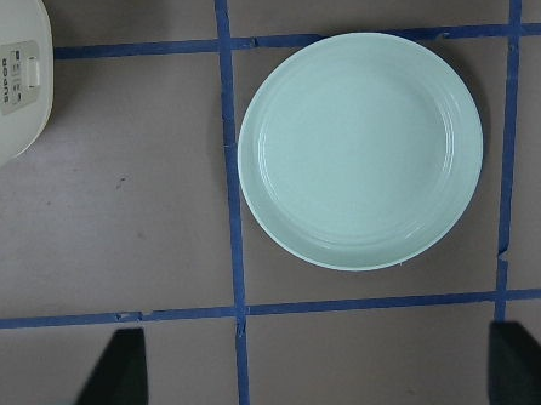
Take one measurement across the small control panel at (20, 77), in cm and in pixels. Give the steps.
Real span: about 4.2 cm
Endpoints: (19, 43), (21, 107)
Apparent span = sqrt((21 - 19)^2 + (107 - 43)^2) = 64 px
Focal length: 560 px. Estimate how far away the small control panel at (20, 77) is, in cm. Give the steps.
Distance from the camera = focal length * real span / apparent span = 560 * 4.2 / 64 = 36.8 cm
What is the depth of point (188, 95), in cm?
47.1
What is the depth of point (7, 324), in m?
0.512
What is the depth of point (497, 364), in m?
0.141
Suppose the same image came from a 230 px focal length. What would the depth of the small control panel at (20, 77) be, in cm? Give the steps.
Distance from the camera = focal length * real span / apparent span = 230 * 4.2 / 64 = 15.1 cm
